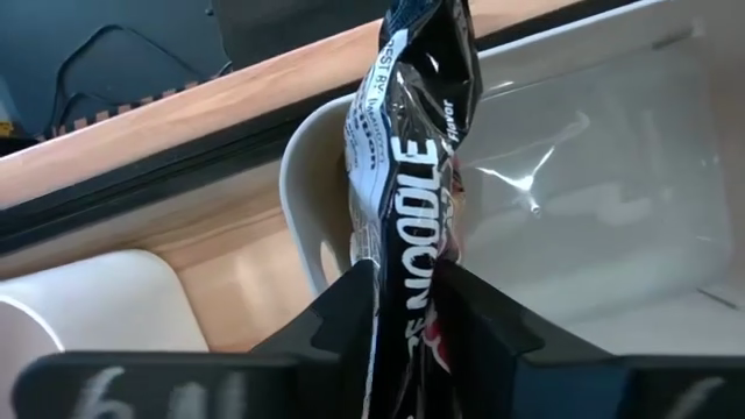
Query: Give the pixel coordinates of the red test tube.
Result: Not found
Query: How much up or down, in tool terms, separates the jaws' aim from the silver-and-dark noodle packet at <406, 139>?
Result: 41 millimeters up
